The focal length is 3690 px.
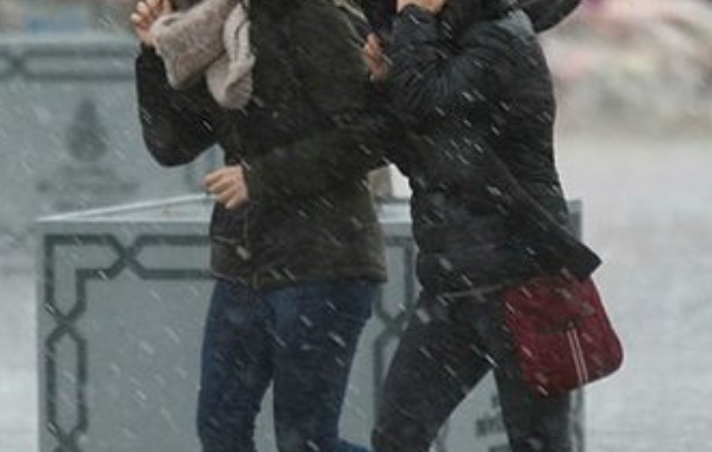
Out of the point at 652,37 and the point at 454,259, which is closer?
the point at 454,259

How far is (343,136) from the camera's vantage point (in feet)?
25.1

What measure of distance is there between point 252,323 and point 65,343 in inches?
62.6

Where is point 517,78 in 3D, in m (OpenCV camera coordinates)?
(0.32, -0.30, 7.46)

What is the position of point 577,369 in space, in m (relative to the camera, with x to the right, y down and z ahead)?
(0.44, 0.29, 7.40)

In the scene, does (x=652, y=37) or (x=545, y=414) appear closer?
(x=545, y=414)

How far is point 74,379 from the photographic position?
9195 millimetres

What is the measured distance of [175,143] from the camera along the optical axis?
785 cm

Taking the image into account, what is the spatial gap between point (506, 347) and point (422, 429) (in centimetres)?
27

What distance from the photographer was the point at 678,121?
96.9ft

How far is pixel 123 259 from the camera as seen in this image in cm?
920

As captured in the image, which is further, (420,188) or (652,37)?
(652,37)

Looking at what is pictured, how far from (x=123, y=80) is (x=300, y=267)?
31.6ft

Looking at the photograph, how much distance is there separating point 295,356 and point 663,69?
2244 cm

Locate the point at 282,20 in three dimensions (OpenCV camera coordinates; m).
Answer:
(-0.15, -0.43, 7.75)

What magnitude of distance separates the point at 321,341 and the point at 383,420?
219mm

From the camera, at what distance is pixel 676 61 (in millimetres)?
30043

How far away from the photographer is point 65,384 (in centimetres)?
920

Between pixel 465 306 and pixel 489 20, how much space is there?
1.94ft

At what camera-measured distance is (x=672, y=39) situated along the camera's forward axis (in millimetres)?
30499

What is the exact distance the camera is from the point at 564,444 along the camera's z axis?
24.8ft
